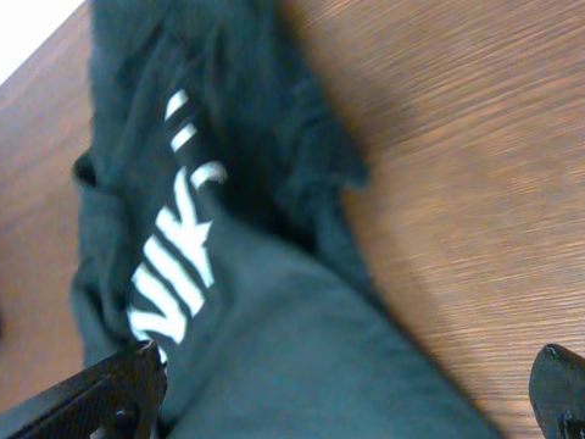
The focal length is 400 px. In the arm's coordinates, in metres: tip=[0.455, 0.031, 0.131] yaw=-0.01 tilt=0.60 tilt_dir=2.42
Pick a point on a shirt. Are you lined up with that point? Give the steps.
Shirt: pixel (266, 342)
Spot straight below the gripper: (466, 270)
Gap right in the picture ≈ -0.137 m
Gap up in the picture ≈ -0.062 m
Picture right, in the arm's axes = (cos(yaw), sin(yaw)) = (cos(-0.01), sin(-0.01)) = (1.000, -0.010)
Picture up, in the arm's axes = (-sin(yaw), cos(yaw)) = (0.010, 1.000)
Move = gap right × picture right + gap up × picture up = -0.137 × (1.000, -0.010) + (-0.062) × (0.010, 1.000) = (-0.138, -0.061) m
New position = tip + move = (0.455, 0.031) + (-0.138, -0.061) = (0.317, -0.030) m
Distance to move = √((-0.138)² + (-0.061)²) = 0.151 m
Lined up (within 0.02 m)? 0.151 ≥ 0.02, so no
